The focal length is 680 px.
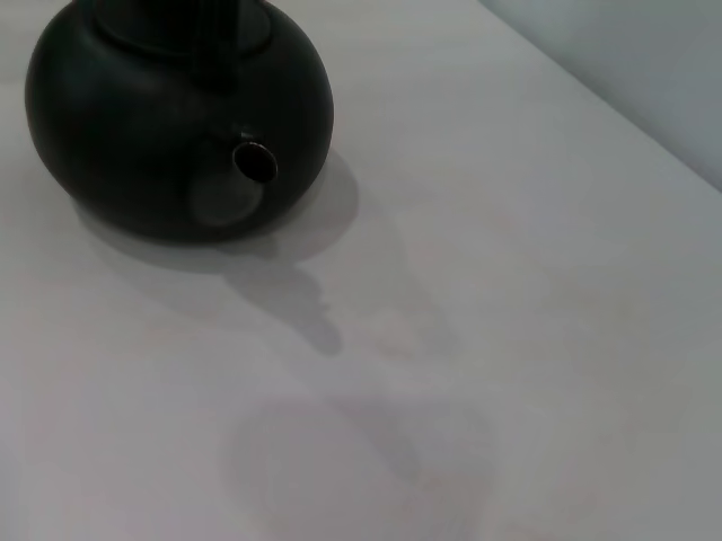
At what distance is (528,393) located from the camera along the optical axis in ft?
0.91

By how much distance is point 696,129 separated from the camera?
0.40 metres

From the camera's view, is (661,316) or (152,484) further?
(661,316)

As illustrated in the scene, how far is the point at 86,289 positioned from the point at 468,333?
0.16 meters

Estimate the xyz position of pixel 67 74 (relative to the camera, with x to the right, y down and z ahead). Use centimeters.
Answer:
(-11.3, -7.4, 25.9)

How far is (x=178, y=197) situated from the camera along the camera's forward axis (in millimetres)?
262

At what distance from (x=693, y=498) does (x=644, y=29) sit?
0.929 ft

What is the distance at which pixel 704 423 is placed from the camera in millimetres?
280

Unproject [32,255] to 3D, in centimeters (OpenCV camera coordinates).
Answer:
(-14.1, -0.7, 29.0)

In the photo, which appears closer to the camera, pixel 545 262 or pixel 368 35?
pixel 545 262

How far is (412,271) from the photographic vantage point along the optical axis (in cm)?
31.8

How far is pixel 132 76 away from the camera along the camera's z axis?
9.91 inches

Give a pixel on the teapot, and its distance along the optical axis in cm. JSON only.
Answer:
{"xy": [174, 114], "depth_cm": 25.0}

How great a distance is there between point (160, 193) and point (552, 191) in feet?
0.71

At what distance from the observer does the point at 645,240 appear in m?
0.36

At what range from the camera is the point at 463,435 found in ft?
0.85

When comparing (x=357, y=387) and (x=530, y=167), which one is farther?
(x=530, y=167)

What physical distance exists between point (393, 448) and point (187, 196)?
0.12 meters
